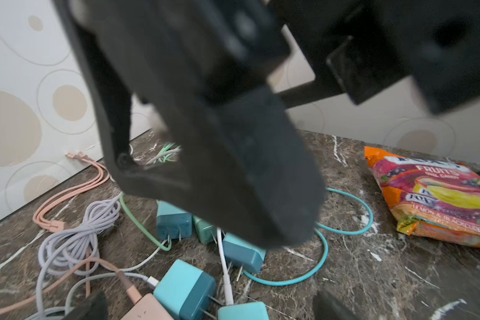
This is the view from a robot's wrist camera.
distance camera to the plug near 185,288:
18.9cm
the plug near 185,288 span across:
4.8cm
